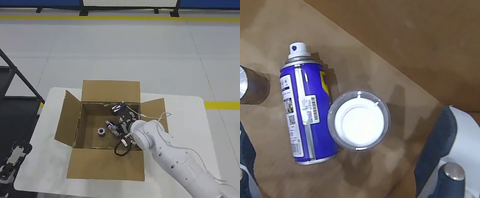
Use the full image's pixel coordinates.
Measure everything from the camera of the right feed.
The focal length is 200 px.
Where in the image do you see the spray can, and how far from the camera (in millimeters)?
(307, 115), 170 millimeters

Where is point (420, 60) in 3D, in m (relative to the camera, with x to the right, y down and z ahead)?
(0.050, -0.031, 0.167)

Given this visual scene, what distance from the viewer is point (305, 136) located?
17.0 cm

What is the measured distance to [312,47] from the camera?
0.220 metres

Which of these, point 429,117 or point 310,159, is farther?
point 429,117

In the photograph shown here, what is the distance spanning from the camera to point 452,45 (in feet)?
0.396

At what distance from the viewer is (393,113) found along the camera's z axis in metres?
0.221

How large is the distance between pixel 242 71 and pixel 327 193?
0.501 ft

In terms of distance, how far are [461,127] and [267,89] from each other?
19.2 centimetres

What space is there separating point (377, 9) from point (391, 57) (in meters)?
0.068

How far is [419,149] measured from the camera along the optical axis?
0.721ft

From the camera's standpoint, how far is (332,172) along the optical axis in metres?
0.218

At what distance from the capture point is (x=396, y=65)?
0.697 ft

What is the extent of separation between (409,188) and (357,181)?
0.056 meters

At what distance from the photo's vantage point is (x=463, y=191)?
0.240ft

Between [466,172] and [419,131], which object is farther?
[419,131]

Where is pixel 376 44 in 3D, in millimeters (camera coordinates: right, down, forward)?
(16, -53, 198)

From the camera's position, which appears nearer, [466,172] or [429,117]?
[466,172]
